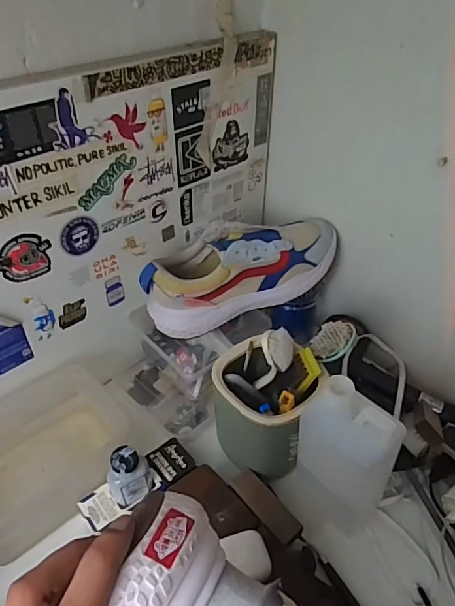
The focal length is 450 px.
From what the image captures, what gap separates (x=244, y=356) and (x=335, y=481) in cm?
18.2

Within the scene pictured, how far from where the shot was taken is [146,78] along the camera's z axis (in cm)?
51.3

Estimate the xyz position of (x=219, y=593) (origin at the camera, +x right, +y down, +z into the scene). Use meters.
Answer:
(-0.004, 0.141, 0.219)

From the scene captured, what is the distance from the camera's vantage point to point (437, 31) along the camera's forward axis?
1.573 ft

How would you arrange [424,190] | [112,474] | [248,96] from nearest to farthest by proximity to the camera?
[112,474]
[424,190]
[248,96]

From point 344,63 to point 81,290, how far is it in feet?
1.474

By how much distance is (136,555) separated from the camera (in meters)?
0.214

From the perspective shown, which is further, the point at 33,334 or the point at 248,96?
the point at 248,96

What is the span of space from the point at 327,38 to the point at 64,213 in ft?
1.309

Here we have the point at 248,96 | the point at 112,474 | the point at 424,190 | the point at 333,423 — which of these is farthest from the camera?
the point at 248,96

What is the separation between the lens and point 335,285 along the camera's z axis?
739 millimetres

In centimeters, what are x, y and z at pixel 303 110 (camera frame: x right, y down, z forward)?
(10.9, -27.6, 64.9)

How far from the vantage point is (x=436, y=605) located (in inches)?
18.94

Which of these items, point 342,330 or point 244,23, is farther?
point 244,23

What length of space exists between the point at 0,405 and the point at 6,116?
35.5 cm

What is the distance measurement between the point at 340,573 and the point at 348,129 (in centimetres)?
55.6

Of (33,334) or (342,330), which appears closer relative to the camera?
(342,330)

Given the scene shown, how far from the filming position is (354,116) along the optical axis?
1.968ft

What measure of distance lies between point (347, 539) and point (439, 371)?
280 mm

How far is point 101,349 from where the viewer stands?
0.666m

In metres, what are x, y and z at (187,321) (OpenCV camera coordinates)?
(-0.053, 0.025, 0.609)

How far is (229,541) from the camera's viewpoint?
0.458 m

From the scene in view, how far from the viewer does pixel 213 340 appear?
66.4cm
